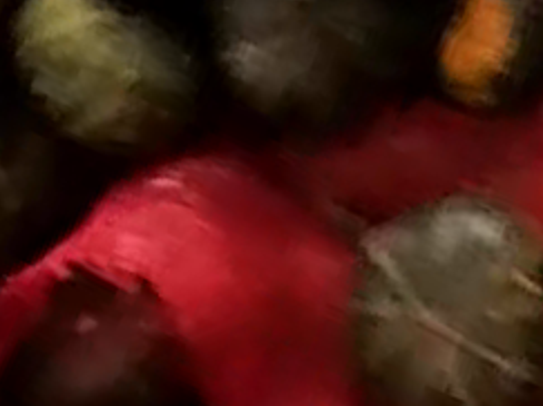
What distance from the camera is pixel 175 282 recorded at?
2.064 feet

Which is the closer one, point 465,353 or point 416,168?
point 465,353

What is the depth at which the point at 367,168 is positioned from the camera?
745 mm

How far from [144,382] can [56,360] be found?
0.045m

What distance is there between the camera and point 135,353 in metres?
0.726

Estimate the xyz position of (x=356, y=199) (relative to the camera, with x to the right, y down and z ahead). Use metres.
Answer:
(0.040, -0.002, 0.737)

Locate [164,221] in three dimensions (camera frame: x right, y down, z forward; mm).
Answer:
(-46, 8, 661)

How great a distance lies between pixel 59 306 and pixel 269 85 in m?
0.140

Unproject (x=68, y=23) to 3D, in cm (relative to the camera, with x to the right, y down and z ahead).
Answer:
(-9.0, -7.9, 67.9)

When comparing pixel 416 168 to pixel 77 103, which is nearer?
pixel 77 103

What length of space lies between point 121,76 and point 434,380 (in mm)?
187

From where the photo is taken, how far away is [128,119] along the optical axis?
26.41 inches

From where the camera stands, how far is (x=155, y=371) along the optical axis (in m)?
0.733

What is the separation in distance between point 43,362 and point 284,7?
0.645 ft

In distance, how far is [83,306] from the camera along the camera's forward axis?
28.06 inches

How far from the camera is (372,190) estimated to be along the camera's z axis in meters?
0.743

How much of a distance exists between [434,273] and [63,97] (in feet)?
0.579

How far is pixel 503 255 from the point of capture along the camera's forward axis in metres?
0.652

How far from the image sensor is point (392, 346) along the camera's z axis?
0.668 metres

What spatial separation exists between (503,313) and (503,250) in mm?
26
